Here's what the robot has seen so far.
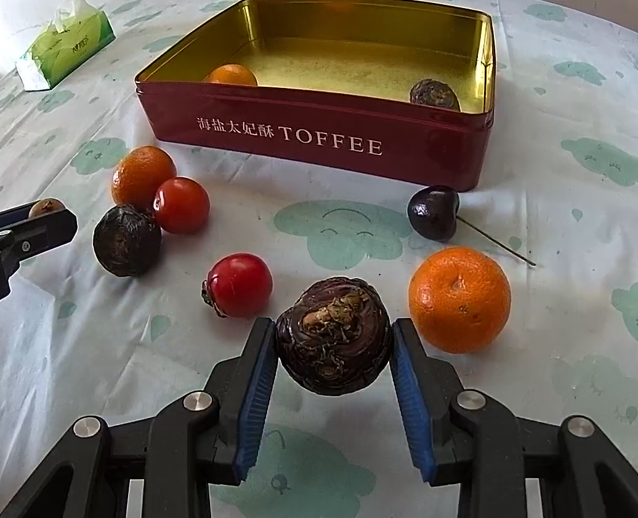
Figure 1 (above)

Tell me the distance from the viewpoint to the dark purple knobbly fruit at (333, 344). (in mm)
107 millimeters
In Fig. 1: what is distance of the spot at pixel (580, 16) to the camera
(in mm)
358 millimeters
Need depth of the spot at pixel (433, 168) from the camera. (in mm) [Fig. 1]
194 millimeters
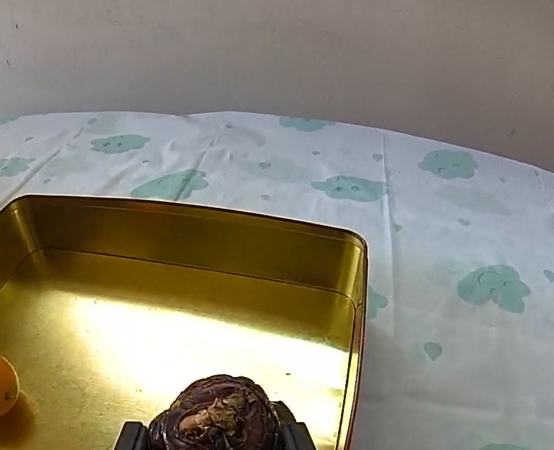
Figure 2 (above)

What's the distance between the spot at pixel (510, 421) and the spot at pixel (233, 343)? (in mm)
164 millimeters
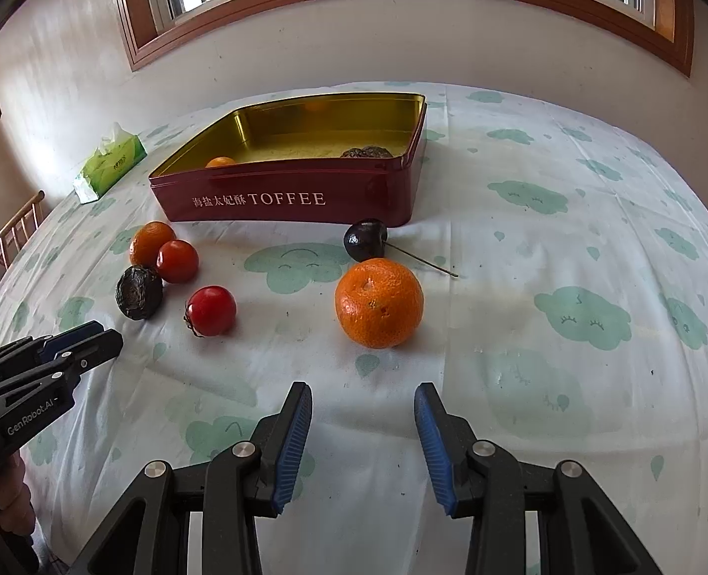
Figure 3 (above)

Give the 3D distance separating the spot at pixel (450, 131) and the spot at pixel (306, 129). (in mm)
172 millimeters
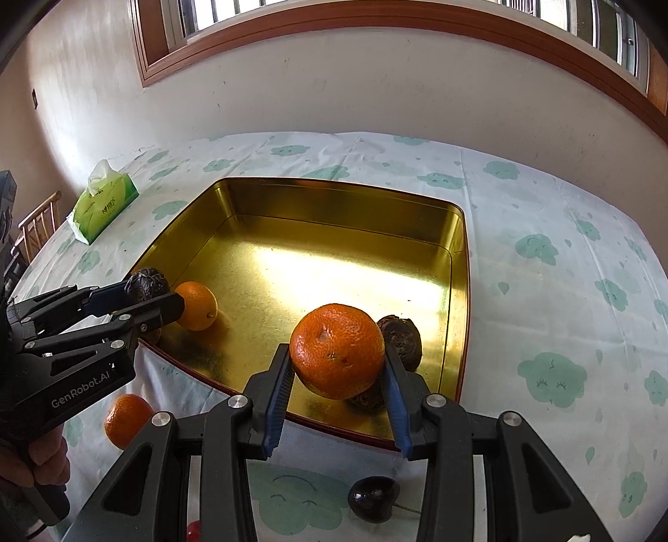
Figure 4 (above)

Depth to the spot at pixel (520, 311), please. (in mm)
175 millimeters
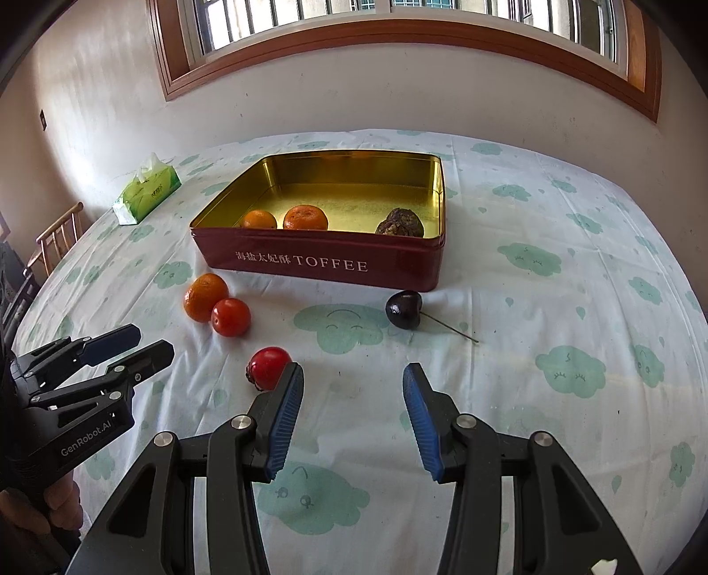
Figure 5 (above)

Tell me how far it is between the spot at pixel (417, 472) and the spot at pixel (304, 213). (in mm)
226 millimeters
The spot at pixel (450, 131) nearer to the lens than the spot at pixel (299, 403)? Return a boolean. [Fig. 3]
false
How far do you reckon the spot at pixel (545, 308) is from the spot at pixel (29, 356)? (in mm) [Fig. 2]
347 millimeters
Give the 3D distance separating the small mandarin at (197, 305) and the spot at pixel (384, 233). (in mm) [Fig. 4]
169 millimeters
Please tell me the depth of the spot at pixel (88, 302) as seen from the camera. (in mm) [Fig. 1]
181 millimeters
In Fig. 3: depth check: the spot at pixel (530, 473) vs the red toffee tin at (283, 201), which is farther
the red toffee tin at (283, 201)
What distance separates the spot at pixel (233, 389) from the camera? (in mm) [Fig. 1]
84 millimeters
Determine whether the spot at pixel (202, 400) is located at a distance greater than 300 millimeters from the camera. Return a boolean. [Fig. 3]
false
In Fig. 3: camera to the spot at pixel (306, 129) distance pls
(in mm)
339 millimeters
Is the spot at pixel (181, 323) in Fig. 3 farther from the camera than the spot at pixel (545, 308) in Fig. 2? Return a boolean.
false
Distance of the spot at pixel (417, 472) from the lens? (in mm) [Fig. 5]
128 millimeters
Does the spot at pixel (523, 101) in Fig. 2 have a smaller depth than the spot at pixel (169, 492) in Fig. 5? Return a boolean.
false
